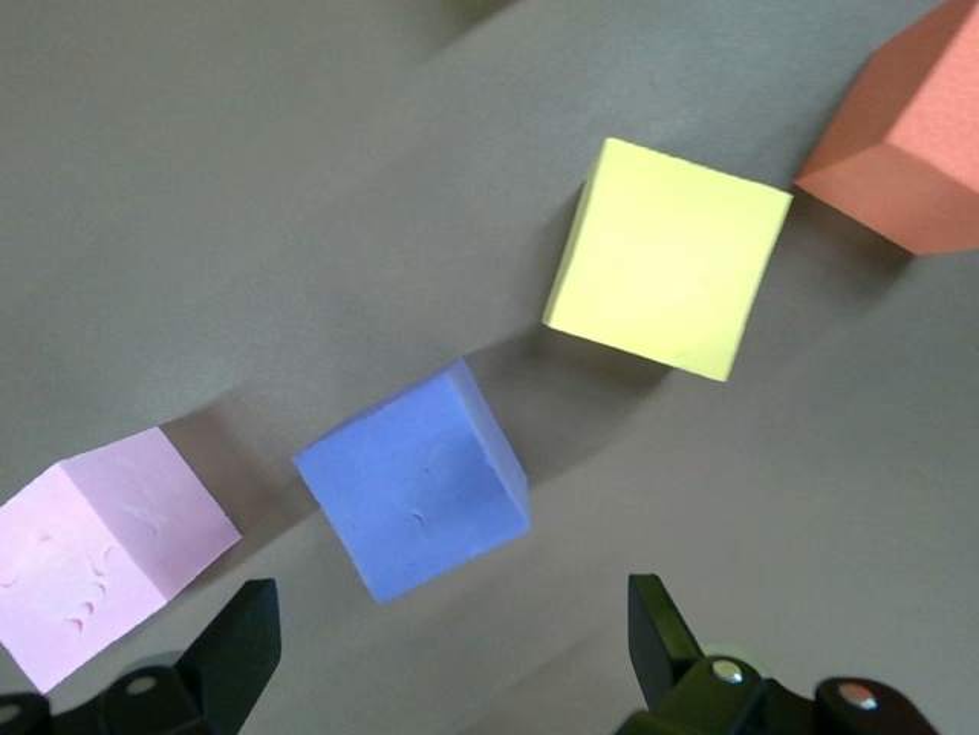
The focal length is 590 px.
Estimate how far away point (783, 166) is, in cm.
23.7
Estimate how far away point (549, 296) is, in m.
0.246
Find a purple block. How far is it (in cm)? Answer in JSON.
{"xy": [413, 476], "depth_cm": 19.4}
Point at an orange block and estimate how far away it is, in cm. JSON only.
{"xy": [901, 140], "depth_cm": 17.7}
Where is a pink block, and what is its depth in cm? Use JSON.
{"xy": [100, 542], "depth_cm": 20.5}
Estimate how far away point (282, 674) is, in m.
0.272
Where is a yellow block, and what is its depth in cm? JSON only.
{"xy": [670, 256], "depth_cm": 18.5}
